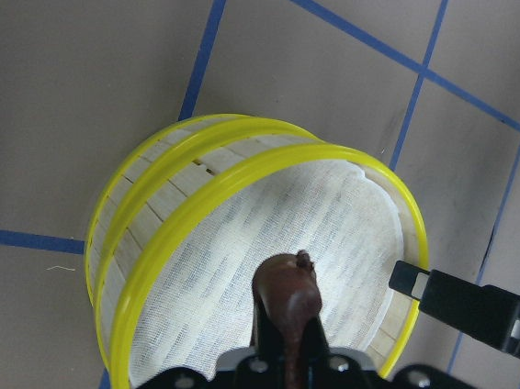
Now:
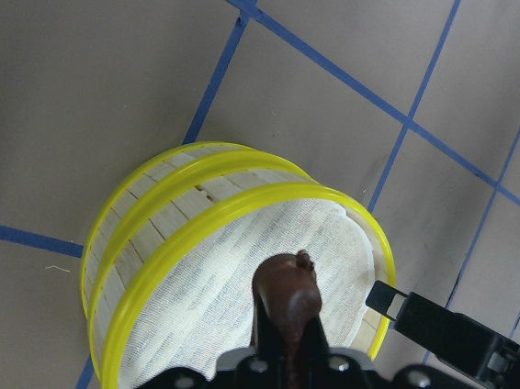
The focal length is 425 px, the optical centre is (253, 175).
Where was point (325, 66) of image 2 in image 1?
[326, 18]
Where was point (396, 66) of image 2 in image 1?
[404, 10]
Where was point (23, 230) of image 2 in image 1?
[17, 231]
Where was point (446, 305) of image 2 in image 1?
[481, 266]
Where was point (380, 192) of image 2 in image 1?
[400, 150]
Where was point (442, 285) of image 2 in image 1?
[476, 244]
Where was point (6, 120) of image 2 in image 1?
out of view
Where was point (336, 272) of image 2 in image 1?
[361, 241]
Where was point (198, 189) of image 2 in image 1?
[197, 163]
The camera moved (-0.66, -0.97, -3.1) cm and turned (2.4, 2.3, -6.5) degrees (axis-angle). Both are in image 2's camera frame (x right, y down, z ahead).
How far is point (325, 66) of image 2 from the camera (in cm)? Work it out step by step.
In image 1: (326, 18)
Lens distortion: small
With the camera's turn undone = (326, 18) rotated by (-2.4, -2.3, 6.5) degrees = (324, 47)
Shift in y = 47 - 66 = -19 px
Pixels from centre = 47 - 175 = -128 px
Depth = (focal length * move down - pixels from centre * move ahead) / shift = (425 * (-0.97) - (-128) * (-3.1)) / (-19) = (-412.25 - 396.8) / (-19) = -809.05 / (-19) = 42.6 cm
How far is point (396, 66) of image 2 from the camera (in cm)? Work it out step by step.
In image 1: (404, 10)
Lens distortion: small
With the camera's turn undone = (404, 10) rotated by (-2.4, -2.3, 6.5) degrees = (399, 49)
Shift in y = 49 - 66 = -17 px
Pixels from centre = 49 - 175 = -126 px
Depth = (focal length * move down - pixels from centre * move ahead) / shift = (425 * (-0.97) - (-126) * (-3.1)) / (-17) = (-412.25 - 390.6) / (-17) = -802.85 / (-17) = 47.2 cm
